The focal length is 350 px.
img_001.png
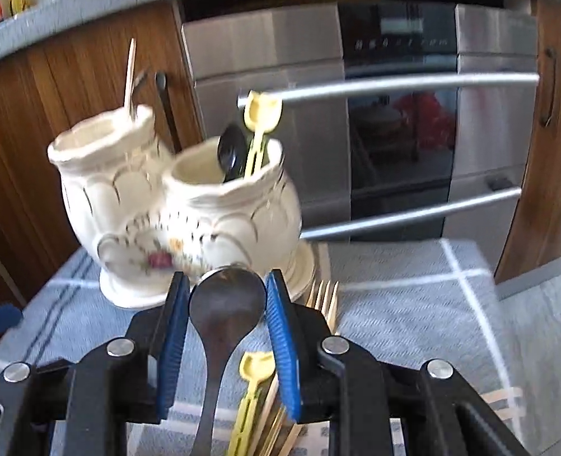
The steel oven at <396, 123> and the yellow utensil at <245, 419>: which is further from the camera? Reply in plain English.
It's the steel oven.
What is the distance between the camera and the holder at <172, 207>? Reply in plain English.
The camera is 210 millimeters from the holder at <172, 207>.
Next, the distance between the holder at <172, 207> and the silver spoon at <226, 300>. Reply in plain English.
That's roughly 105 millimeters.
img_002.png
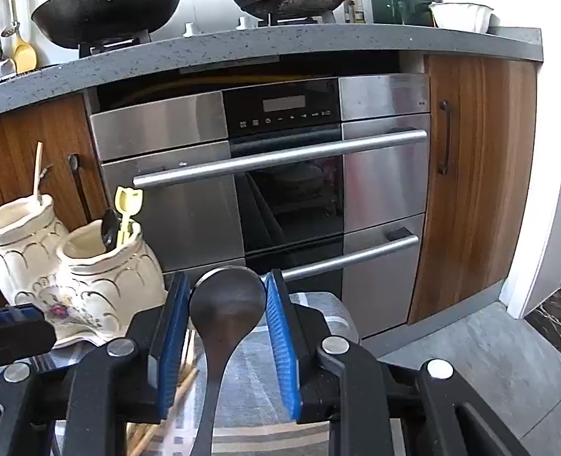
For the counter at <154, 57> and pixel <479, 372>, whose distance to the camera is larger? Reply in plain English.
Pixel <479, 372> is further.
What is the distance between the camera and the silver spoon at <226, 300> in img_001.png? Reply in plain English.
125 millimeters from the camera.
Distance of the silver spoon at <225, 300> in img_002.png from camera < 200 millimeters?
Yes
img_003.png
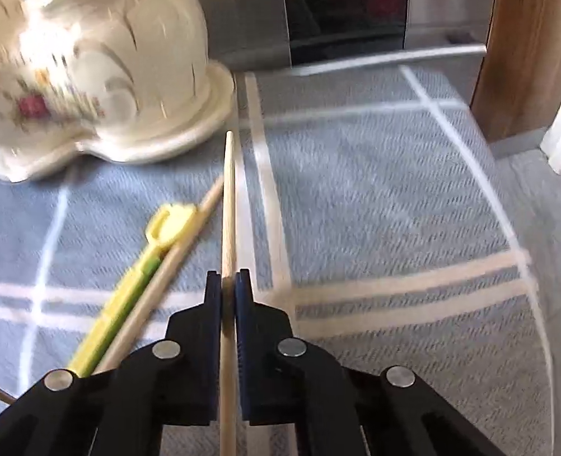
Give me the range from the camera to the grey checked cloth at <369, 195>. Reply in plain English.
The grey checked cloth at <369, 195> sits about 167 millimeters away.
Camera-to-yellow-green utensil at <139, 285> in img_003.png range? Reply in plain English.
Maybe 144 millimeters.
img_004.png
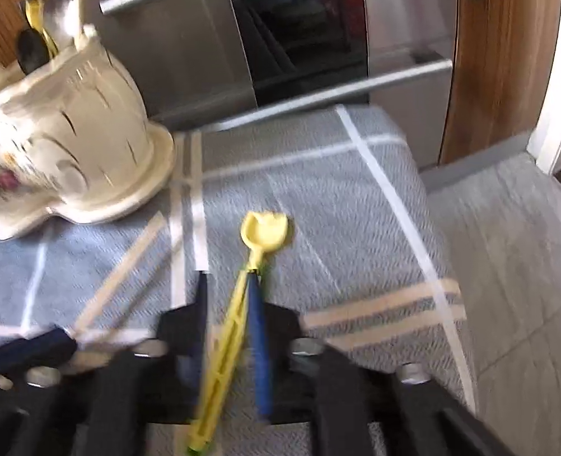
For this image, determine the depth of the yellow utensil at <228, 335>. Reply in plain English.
It's roughly 157 millimeters from the lens.
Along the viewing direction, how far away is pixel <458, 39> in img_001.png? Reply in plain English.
Close to 404 millimeters.
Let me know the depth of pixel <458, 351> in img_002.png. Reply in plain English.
It's roughly 849 millimeters from the lens.
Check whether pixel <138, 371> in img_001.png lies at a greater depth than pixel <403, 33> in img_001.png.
No
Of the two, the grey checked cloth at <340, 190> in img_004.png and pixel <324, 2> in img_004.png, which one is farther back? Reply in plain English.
It would be pixel <324, 2> in img_004.png.
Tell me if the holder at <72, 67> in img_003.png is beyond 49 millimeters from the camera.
Yes
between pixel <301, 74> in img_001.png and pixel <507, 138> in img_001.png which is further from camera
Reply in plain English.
Pixel <507, 138> in img_001.png sits farther back.
